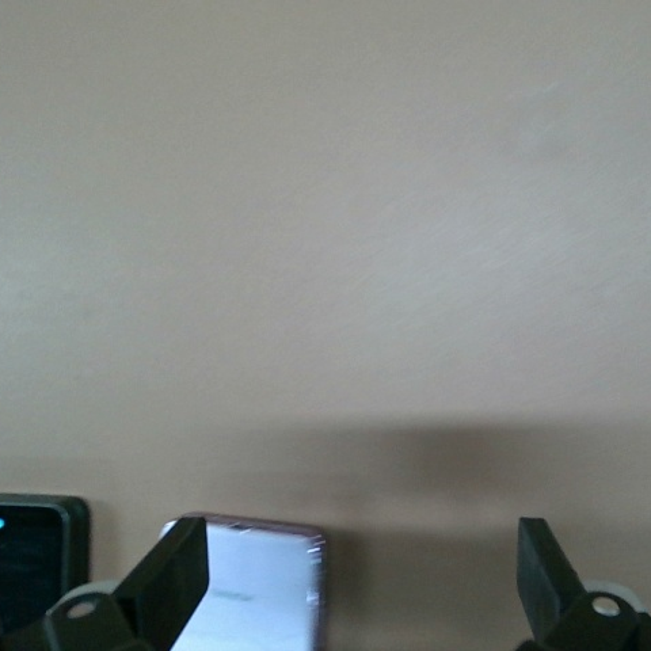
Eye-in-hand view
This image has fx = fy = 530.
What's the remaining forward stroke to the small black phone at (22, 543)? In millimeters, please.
80 millimeters
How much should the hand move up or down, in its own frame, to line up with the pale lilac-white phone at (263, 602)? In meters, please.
0.06 meters down
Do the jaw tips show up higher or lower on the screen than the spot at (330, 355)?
lower
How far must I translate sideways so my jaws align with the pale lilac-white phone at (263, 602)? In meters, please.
0.05 meters left
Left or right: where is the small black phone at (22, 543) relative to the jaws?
left
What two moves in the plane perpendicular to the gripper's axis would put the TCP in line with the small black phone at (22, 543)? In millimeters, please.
168 millimeters left, then 46 millimeters down
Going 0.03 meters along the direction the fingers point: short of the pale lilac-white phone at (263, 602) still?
yes
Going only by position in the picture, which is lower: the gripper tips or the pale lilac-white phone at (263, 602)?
the pale lilac-white phone at (263, 602)
